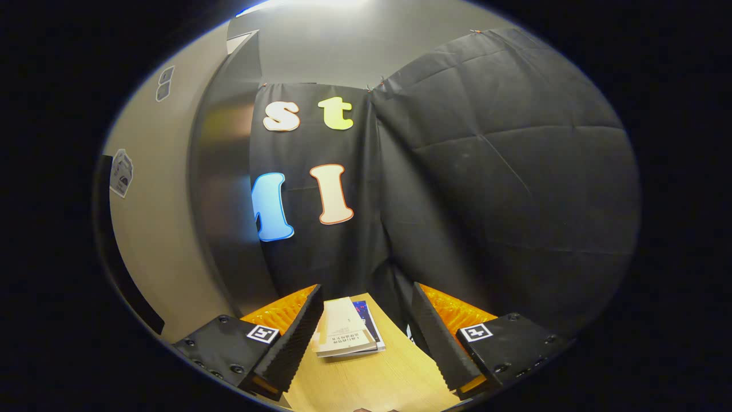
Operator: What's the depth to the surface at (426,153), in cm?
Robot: Depth: 65.3 centimetres.
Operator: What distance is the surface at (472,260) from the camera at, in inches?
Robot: Depth: 21.0 inches.
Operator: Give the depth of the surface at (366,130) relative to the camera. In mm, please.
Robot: I'd estimate 965 millimetres.
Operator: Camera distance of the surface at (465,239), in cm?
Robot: That's 55.9 centimetres.
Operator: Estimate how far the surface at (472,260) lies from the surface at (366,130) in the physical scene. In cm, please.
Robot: Around 91.8 centimetres.
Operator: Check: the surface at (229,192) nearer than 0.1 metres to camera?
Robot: No.
